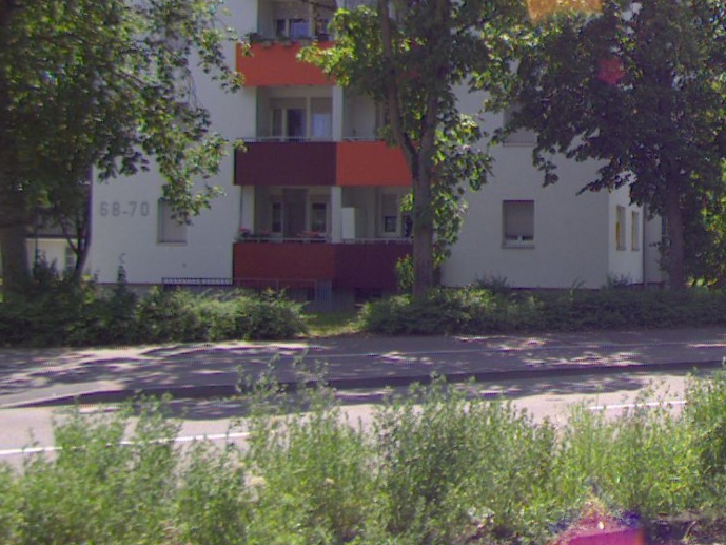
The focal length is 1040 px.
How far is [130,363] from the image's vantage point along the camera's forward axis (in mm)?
14036

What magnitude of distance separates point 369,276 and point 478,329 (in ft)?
35.2

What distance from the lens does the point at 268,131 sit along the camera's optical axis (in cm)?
3010

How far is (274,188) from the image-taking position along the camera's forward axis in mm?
31248

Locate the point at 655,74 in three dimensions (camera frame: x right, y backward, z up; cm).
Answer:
(602, -2078, 396)

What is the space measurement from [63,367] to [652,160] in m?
11.9

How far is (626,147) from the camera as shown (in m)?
20.5

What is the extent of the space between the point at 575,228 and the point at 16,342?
14850 mm

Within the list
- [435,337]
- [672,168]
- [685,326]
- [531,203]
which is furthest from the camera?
[531,203]

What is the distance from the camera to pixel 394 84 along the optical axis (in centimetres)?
1981

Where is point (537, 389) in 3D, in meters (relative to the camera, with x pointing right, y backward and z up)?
(1.96, -11.65, -1.28)

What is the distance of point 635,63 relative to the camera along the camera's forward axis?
837 inches

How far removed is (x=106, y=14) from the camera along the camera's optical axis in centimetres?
1917

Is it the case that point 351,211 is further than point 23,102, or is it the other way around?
point 351,211

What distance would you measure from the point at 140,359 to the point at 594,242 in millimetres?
15550

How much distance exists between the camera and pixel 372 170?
28.8 meters

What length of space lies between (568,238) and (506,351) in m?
12.9

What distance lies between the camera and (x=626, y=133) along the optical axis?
1990 cm

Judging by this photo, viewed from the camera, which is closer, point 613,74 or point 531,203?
point 613,74

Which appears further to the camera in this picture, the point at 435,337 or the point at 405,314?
the point at 405,314

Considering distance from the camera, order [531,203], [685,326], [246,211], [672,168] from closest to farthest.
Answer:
1. [685,326]
2. [672,168]
3. [531,203]
4. [246,211]

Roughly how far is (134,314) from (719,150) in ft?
39.0

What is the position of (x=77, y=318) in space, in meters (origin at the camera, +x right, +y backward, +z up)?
(-4.12, -17.19, -0.65)
